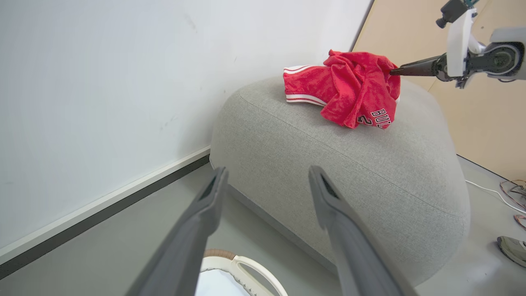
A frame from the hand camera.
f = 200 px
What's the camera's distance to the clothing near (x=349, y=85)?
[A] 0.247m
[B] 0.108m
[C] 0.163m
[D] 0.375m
[D] 0.375m
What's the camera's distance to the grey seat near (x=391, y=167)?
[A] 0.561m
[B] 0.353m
[B] 0.353m
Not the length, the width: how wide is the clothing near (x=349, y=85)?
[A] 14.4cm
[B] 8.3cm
[A] 14.4cm
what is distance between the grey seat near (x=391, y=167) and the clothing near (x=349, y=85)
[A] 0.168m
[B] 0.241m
[A] 0.168m
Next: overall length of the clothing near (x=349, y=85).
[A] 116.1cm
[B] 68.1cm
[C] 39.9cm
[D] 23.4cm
[D] 23.4cm
